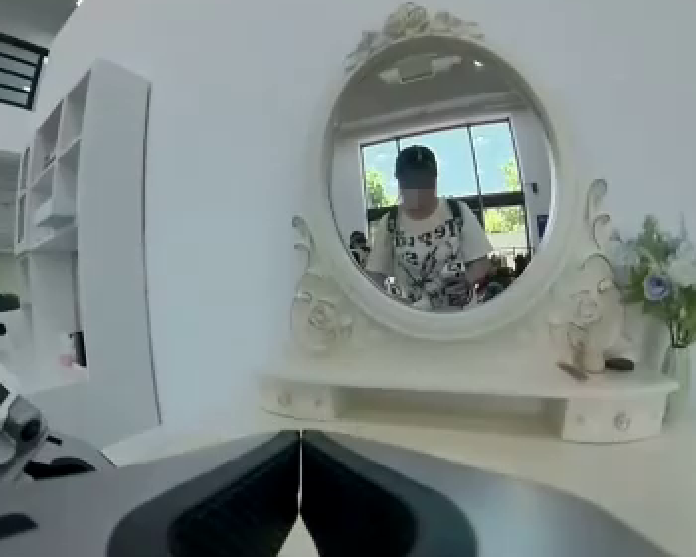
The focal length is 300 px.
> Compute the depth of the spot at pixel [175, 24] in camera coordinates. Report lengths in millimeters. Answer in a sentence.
Looking through the camera, the spot at pixel [175, 24] is about 880 millimeters away.
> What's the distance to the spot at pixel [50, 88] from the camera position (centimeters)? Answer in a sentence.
The spot at pixel [50, 88] is at a depth of 148.6 centimeters.
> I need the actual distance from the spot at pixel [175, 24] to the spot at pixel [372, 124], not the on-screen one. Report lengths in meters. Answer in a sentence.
distance from the spot at pixel [175, 24] to the spot at pixel [372, 124] is roughly 1.045 meters
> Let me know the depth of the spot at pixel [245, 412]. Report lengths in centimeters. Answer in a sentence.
From the viewpoint of this photo, the spot at pixel [245, 412] is 58.2 centimeters away.
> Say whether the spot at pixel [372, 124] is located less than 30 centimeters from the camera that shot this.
no
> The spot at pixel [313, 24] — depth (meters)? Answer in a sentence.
The camera is separated from the spot at pixel [313, 24] by 0.661 meters.
